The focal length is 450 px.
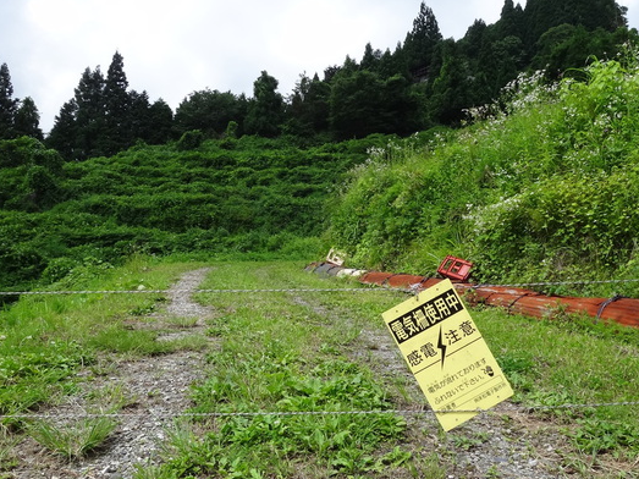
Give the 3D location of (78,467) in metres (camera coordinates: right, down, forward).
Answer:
(-1.02, 0.97, 1.92)

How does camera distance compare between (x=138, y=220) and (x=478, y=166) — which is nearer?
(x=478, y=166)

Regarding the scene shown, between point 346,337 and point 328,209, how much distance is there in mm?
12512

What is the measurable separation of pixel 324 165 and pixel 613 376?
3079 centimetres

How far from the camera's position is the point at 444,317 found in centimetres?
167

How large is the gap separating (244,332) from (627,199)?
387 cm

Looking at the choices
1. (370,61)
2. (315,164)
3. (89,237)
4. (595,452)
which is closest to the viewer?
(595,452)

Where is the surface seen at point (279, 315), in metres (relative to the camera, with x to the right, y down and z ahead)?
(-0.43, 0.83, 4.81)

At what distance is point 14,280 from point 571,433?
661 inches

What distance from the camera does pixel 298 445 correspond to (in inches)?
77.0

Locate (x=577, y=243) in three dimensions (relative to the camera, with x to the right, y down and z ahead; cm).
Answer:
(273, 4, 461)

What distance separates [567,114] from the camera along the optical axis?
587 centimetres

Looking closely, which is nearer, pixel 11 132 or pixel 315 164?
pixel 315 164

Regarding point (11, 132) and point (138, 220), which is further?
point (11, 132)

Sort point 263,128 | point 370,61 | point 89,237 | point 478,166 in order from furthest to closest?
point 370,61
point 263,128
point 89,237
point 478,166

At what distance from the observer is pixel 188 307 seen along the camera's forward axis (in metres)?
5.62

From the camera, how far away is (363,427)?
2.07 meters

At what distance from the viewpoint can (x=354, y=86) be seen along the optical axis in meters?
42.5

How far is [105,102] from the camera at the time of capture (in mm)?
52770

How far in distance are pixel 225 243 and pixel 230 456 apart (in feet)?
63.8

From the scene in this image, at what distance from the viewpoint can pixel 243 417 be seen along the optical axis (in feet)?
7.26

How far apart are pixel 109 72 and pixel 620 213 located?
61.3 m

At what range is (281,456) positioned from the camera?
189cm
